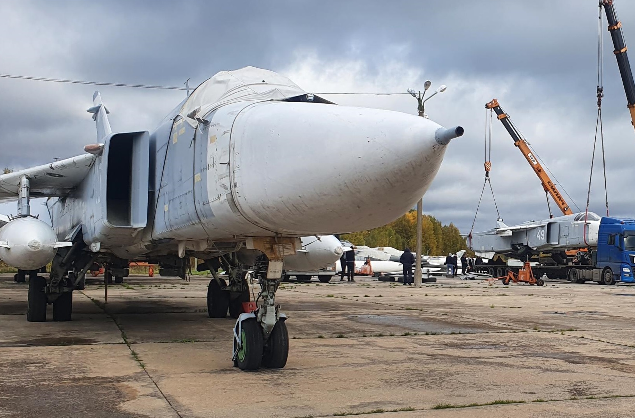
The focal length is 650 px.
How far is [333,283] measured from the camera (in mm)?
26566

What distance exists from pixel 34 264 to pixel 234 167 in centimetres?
492

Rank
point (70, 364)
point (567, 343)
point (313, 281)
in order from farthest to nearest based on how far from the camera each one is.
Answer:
point (313, 281) > point (567, 343) > point (70, 364)

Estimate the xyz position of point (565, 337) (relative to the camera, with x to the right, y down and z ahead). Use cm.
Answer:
(332, 171, 860)

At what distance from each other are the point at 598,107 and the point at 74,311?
93.2 feet

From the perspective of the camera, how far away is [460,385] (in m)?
5.05

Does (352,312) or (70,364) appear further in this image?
(352,312)

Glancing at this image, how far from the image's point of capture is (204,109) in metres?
6.11

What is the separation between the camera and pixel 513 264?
3633cm

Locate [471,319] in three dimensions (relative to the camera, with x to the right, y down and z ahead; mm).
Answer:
(2648, 1889, 11073)

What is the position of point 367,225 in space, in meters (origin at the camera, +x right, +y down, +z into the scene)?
(0.37, 0.13, 4.84)

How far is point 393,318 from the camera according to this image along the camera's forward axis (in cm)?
1116

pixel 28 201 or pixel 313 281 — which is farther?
pixel 313 281

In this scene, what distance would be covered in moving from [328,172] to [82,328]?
607cm

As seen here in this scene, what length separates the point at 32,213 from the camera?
1360cm

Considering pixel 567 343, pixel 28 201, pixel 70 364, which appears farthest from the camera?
pixel 28 201

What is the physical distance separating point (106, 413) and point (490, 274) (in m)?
33.3

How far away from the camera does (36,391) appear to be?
15.7 ft

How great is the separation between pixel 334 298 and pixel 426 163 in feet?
41.7

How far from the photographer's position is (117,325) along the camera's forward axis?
9324 millimetres

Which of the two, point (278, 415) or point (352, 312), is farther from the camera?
point (352, 312)

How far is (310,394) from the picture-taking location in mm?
4710

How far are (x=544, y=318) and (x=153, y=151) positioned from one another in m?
7.59
